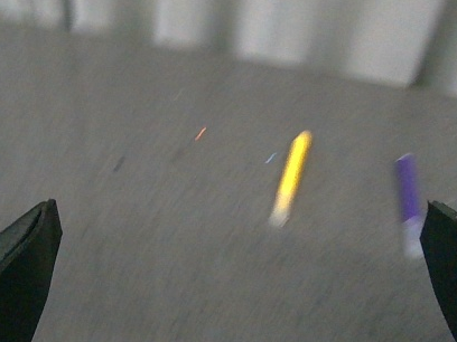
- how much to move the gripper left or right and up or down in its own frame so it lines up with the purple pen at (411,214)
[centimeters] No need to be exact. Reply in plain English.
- Aligning the claw with the purple pen at (411,214) in gripper coordinates takes 19 centimeters right and 21 centimeters down.
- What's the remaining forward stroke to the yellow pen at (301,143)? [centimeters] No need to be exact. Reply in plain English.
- Only counting the approach direction, the yellow pen at (301,143) is forward of the fingertip plane by 32 centimeters.
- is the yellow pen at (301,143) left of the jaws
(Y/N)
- N
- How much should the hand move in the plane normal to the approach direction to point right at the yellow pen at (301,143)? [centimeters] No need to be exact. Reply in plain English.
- Aligning the claw with the yellow pen at (301,143) in the tool frame takes 10 centimeters right and 18 centimeters down.
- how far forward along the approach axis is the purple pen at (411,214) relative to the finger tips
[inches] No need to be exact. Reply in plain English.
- For the fingertips to be even with the purple pen at (411,214), the arm must advance 9 inches.
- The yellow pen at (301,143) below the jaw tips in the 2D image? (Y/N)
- N.
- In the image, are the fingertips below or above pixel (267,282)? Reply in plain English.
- In the image, the fingertips are above pixel (267,282).
